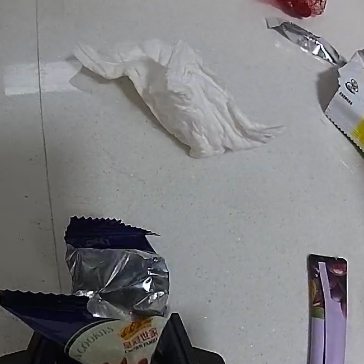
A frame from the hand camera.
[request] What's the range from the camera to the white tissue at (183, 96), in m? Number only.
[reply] 0.147
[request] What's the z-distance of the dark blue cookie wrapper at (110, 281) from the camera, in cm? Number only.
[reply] 10.1
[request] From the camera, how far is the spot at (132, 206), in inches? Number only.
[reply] 5.8
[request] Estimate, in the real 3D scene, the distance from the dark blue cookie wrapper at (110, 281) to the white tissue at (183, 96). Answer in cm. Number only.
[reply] 8.5
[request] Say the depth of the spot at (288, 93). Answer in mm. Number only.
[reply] 218
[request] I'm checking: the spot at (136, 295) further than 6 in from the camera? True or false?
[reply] false
